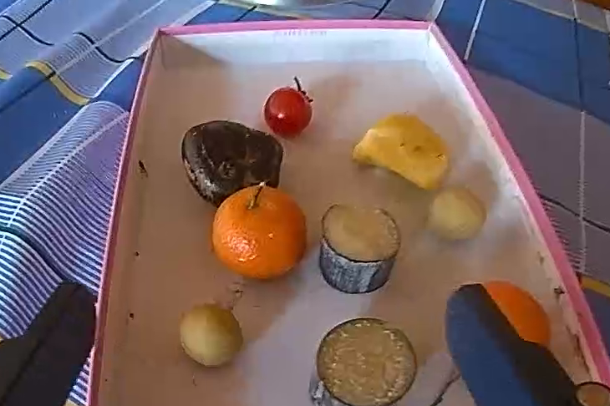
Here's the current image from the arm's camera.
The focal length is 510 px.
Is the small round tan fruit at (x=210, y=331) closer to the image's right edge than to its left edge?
No
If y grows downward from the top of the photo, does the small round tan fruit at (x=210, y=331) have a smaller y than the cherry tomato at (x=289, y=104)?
No
